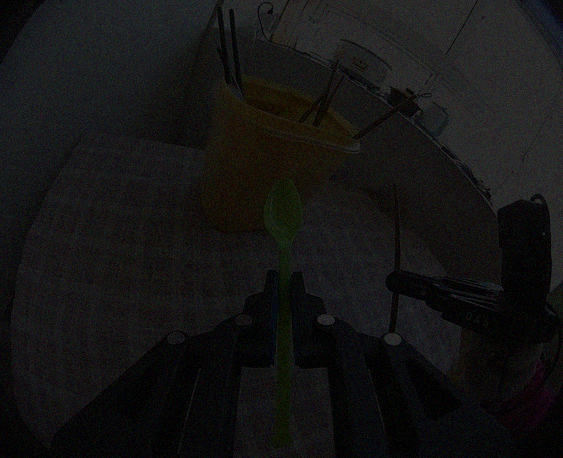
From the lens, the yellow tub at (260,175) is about 0.197 meters away.
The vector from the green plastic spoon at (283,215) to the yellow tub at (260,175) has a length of 0.075 meters.
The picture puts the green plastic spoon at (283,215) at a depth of 0.136 meters.
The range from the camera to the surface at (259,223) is 0.256 meters.
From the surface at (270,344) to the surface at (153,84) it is 0.426 meters.
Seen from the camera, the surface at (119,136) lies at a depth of 0.265 meters.
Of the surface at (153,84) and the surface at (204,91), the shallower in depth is the surface at (153,84).
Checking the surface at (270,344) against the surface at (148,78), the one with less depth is the surface at (270,344).
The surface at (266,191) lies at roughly 0.215 meters from the camera.
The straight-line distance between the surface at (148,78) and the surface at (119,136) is 0.112 meters.
